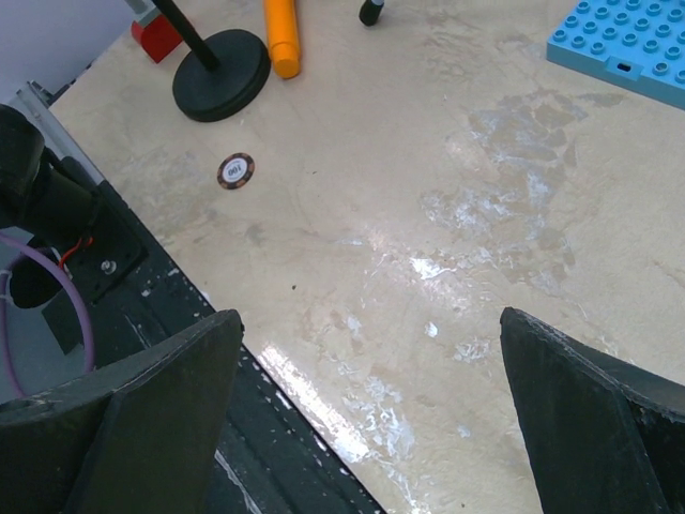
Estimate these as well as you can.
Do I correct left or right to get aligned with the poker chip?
Left
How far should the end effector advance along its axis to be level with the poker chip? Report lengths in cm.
29.3 cm
